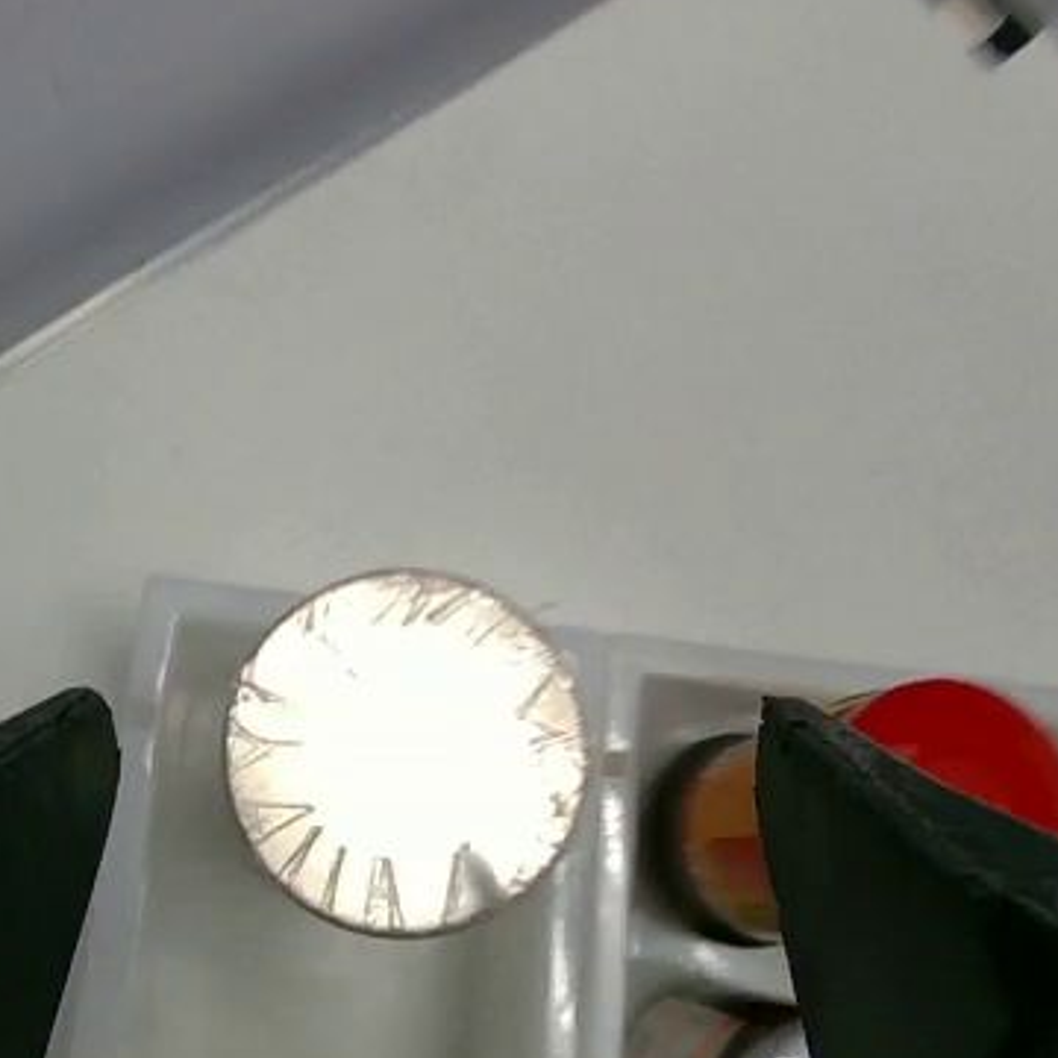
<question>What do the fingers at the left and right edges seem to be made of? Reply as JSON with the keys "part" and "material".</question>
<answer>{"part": "gripper fingers", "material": "black rubber or plastic"}</answer>
<question>Quick check: the item located at [409, 747] wider than 5 cm? Write 1 for yes and 0 for no.</question>
<answer>1</answer>
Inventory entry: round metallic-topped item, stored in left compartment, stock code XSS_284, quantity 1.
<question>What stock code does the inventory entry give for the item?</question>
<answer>The stock code is XSS_284.</answer>
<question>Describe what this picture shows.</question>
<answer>A gripper with two dark fingers is over a pale surface, with a shiny round metallic object in a whitish compartment and red and amber items in the compartment beside it.</answer>
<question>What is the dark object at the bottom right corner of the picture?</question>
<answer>It is one of the gripper's fingers.</answer>
